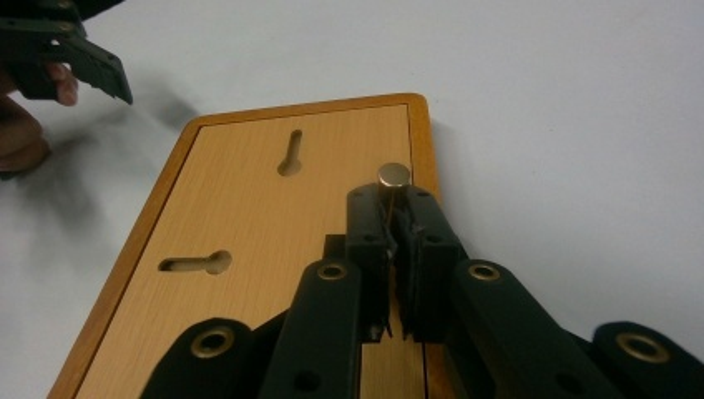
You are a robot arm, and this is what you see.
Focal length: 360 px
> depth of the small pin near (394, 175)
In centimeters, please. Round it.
11 cm.
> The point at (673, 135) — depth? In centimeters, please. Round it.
Its depth is about 14 cm.
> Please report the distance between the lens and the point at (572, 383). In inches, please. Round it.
I'd say 2 in.
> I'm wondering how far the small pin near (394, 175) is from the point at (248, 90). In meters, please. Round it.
Looks like 0.18 m.
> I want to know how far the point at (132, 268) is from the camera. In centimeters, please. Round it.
Maybe 12 cm.
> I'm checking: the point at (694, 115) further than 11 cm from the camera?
Yes
